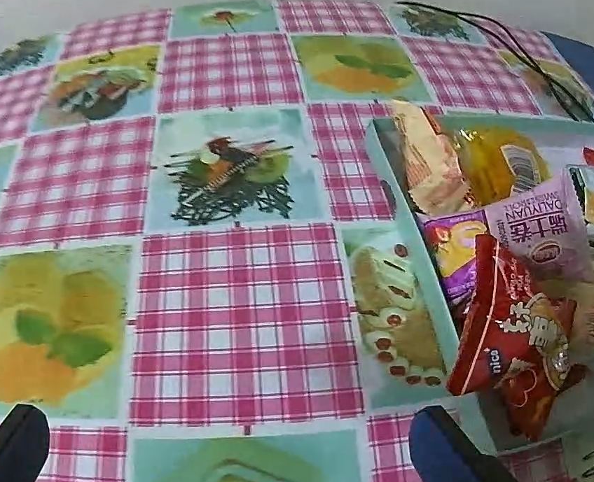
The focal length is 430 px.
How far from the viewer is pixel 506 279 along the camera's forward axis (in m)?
0.171

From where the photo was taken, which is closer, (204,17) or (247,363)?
(247,363)

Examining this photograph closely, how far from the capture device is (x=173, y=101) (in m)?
0.344

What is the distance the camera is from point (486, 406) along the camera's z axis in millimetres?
195

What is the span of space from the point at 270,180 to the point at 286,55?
16.2cm

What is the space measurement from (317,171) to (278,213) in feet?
0.160

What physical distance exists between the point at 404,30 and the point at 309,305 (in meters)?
0.358

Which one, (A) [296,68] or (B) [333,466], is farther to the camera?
(A) [296,68]

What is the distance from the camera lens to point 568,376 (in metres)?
0.192

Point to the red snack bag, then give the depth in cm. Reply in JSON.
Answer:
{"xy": [509, 345], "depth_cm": 15.8}

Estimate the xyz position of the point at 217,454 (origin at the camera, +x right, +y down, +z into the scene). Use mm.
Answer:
(-37, 104, 190)

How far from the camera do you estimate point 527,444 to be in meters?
0.176

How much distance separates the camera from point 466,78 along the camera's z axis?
1.277 ft

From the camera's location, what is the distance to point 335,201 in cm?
28.9

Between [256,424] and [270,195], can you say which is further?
[270,195]

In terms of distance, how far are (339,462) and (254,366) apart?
0.221 ft

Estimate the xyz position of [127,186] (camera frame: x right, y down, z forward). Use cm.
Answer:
(-12.0, -4.1, 29.0)

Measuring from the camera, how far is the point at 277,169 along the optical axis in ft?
0.998
